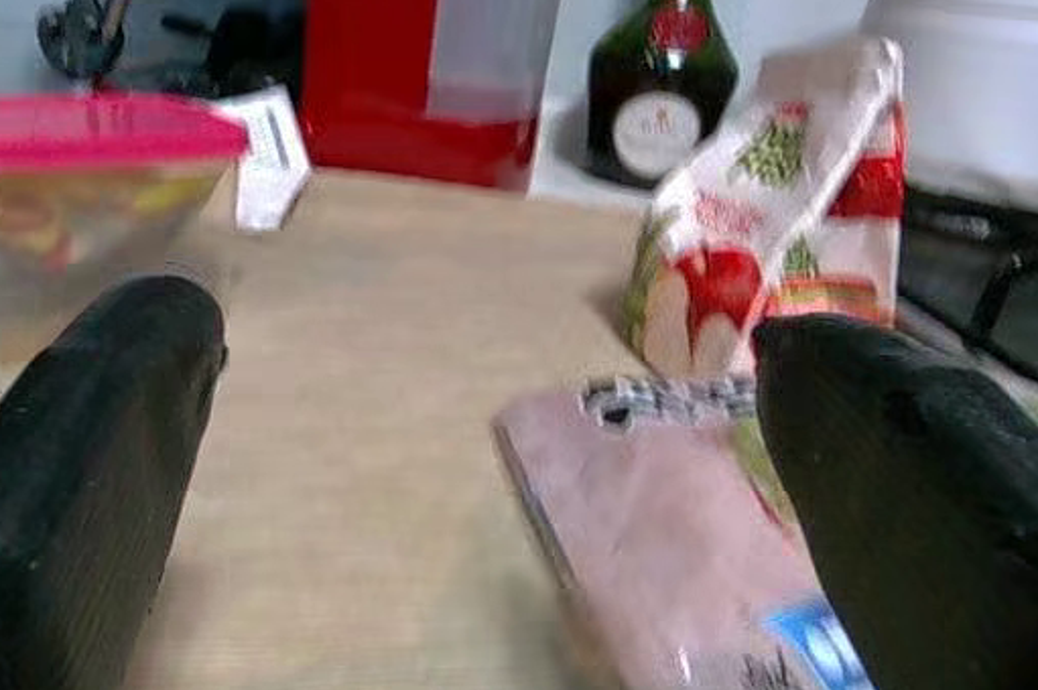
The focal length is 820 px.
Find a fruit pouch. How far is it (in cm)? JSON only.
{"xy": [779, 218], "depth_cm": 26.1}
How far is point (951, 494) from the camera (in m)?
0.065
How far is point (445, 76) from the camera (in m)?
0.441
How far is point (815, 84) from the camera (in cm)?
27.4
